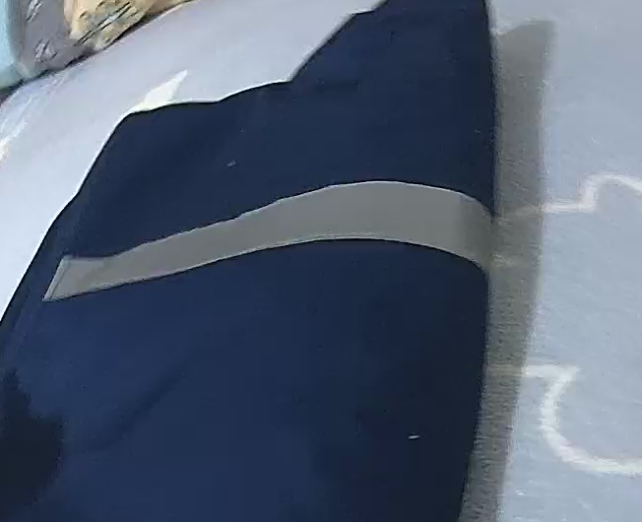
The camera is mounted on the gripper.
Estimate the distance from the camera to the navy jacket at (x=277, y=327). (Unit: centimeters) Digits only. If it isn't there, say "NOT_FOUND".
19.6
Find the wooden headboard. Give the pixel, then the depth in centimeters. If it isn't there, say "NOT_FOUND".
NOT_FOUND
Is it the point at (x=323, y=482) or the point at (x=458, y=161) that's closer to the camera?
point at (x=323, y=482)
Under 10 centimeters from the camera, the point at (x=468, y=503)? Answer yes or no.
No
